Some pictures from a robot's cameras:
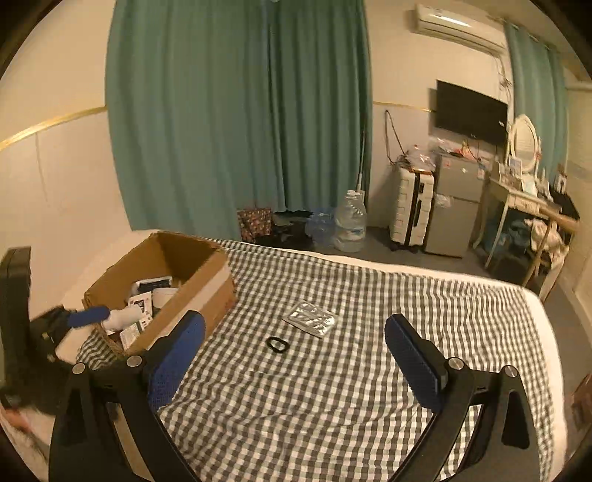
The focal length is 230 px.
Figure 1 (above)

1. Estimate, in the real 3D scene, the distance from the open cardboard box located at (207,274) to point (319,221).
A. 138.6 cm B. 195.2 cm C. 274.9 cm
A.
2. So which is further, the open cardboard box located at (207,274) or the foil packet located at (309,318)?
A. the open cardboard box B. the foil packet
B.
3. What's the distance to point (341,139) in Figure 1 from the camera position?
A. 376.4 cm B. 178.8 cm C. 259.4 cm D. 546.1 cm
B.
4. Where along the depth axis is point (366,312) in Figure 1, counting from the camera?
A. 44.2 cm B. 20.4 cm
A.
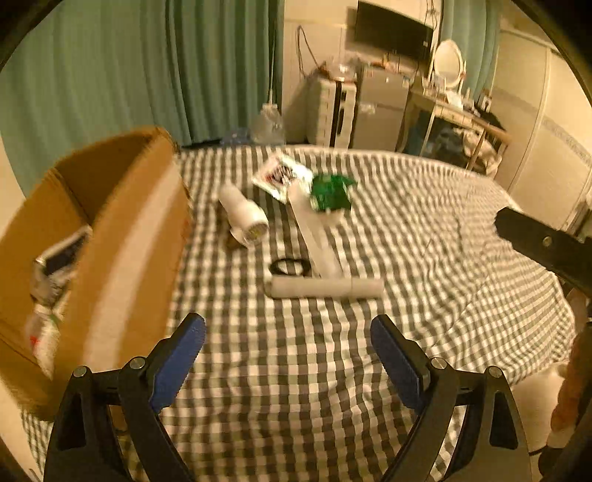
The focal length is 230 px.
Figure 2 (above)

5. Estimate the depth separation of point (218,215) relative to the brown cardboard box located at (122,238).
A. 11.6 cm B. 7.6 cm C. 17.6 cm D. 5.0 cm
C.
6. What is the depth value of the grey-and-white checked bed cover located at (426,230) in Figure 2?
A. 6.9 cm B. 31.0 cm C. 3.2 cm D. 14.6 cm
B.
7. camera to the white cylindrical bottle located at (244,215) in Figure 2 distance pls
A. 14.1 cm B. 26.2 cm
B.
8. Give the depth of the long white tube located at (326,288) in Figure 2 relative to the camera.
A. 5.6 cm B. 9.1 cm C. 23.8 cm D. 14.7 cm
C.
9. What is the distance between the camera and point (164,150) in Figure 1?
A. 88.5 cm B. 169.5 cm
A.
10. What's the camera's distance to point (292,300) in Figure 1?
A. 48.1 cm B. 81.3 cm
A.
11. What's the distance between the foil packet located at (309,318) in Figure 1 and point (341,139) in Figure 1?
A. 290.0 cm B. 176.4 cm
B.
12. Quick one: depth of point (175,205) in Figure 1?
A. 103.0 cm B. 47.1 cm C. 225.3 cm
A.
